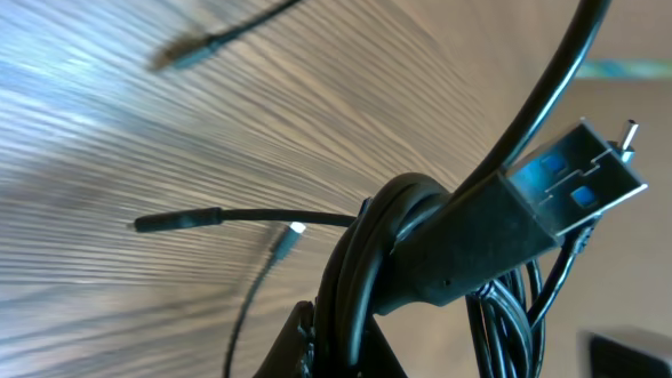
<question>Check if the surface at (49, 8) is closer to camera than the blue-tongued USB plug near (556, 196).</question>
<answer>No</answer>
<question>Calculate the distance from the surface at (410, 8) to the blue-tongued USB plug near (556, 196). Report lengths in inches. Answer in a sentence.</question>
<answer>The Euclidean distance from the surface at (410, 8) to the blue-tongued USB plug near (556, 196) measures 13 in.</answer>
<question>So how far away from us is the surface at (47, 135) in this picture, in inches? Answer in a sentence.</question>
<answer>The distance from the camera to the surface at (47, 135) is 6 in.</answer>
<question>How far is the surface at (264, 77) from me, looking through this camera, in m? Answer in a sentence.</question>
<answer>The surface at (264, 77) has a depth from the camera of 0.25 m.</answer>
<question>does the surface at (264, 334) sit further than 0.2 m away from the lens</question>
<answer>Yes</answer>
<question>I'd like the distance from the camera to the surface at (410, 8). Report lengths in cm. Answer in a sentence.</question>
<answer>From where the picture was taken, the surface at (410, 8) is about 36 cm away.</answer>
